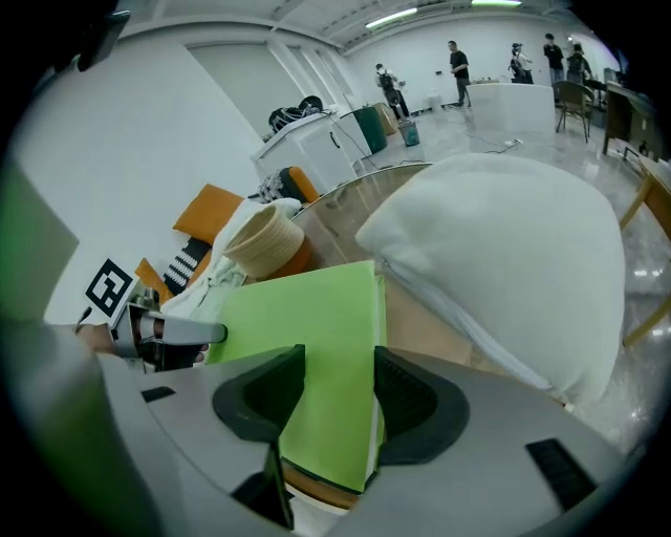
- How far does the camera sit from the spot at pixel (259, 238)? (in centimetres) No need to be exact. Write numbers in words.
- Twenty-five centimetres
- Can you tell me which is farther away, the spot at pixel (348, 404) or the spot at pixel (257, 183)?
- The spot at pixel (257, 183)
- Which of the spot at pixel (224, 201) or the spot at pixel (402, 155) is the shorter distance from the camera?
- The spot at pixel (224, 201)
